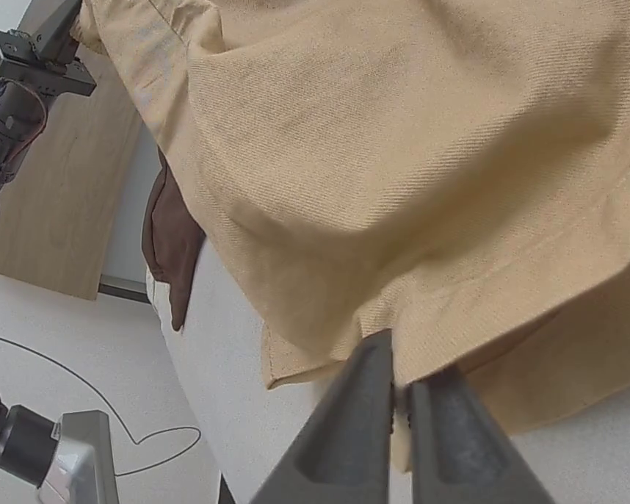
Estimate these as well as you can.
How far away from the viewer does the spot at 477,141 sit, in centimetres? About 7.5 cm.
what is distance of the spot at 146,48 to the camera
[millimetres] Roughly 174 mm.
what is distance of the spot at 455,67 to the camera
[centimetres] Depth: 8.6 cm.
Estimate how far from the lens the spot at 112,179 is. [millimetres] That's 878 mm.
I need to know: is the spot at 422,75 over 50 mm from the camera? yes
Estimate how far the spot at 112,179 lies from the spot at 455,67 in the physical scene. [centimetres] Somewhere around 95.6 cm.
